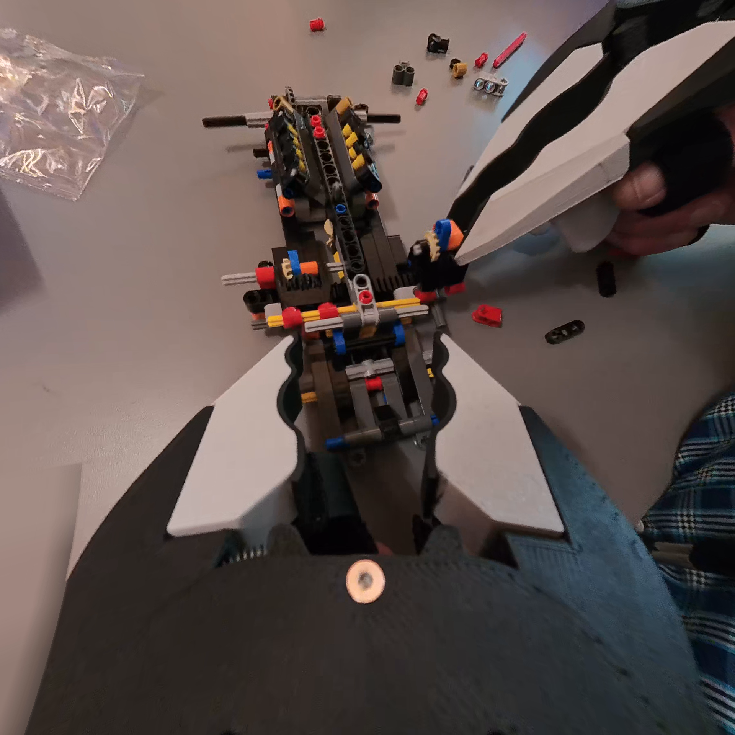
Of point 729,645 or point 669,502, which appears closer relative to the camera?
point 729,645

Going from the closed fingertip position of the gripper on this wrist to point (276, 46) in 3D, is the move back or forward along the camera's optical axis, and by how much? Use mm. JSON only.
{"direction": "forward", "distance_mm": 71}

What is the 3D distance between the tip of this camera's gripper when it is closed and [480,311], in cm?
6.5

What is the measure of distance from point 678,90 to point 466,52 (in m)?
0.218

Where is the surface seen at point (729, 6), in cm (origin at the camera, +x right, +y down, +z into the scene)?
(11.7, -11.7, 10.0)

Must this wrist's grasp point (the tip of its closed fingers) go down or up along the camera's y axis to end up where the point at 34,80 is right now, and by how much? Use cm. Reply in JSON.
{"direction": "up", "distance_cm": 16.0}

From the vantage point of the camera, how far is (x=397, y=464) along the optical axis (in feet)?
0.486

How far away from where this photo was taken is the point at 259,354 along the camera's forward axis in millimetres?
157

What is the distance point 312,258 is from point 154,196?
106 millimetres

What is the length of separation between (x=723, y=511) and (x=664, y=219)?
0.130 metres

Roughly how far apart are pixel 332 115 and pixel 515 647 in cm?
21.5

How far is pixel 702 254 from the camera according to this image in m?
0.202

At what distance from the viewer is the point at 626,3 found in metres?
0.123

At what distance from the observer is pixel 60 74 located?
0.626 ft

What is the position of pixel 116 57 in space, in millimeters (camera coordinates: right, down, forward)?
(-168, -207, 206)

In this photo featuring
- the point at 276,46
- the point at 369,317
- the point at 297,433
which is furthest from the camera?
the point at 276,46

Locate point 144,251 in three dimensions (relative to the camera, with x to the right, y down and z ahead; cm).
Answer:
(-12.1, -6.3, 16.8)

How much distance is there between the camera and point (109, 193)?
176 mm

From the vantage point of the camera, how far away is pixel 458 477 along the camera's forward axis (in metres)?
0.069

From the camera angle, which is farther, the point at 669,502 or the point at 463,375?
the point at 669,502

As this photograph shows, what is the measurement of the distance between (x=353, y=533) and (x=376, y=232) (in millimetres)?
153

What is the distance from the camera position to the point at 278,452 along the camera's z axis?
7.6 centimetres

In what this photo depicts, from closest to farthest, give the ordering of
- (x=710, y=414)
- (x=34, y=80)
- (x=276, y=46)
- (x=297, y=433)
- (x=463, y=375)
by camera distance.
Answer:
(x=297, y=433) → (x=463, y=375) → (x=710, y=414) → (x=34, y=80) → (x=276, y=46)

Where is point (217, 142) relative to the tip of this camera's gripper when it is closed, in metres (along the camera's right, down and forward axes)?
(-0.094, -0.125, 0.042)

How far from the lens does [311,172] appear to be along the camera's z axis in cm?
15.2
